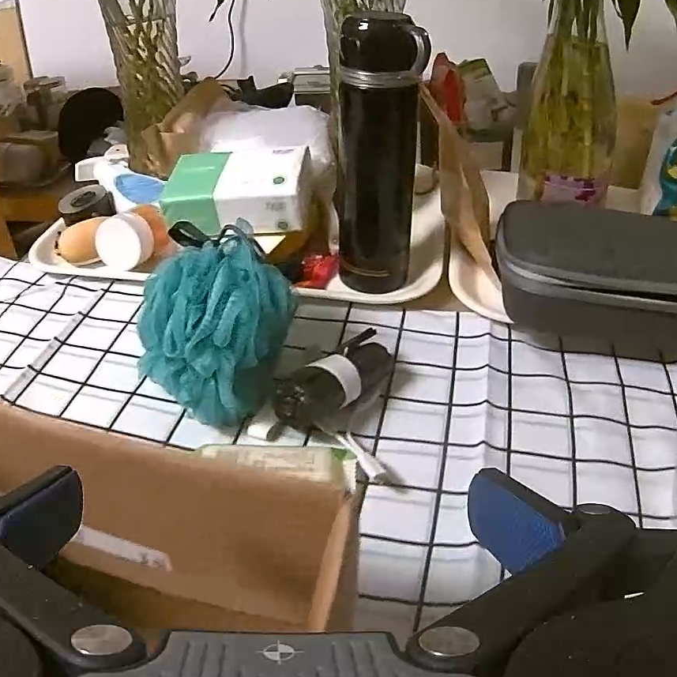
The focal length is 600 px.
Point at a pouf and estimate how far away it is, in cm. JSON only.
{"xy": [216, 317], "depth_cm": 36.9}
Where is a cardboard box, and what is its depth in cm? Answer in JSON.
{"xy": [160, 492], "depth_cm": 19.2}
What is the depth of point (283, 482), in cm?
17.2
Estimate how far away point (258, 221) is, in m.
0.540
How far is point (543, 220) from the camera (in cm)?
47.4
